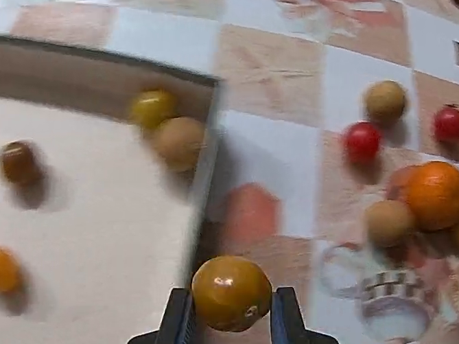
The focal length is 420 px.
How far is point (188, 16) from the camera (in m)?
0.25
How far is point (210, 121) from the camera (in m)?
0.19
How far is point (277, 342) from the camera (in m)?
0.10
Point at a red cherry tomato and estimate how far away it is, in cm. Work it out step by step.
Pixel: (360, 139)
Opposite edges: (362, 121), (362, 163)
Apparent span = 163 - 121 = 42 px
Real span ≈ 2.2 cm
Distance from the camera = focal length × real span / apparent span = 420 × 2.2 / 42 = 22.0 cm
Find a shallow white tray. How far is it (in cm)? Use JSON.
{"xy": [101, 250], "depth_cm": 18.9}
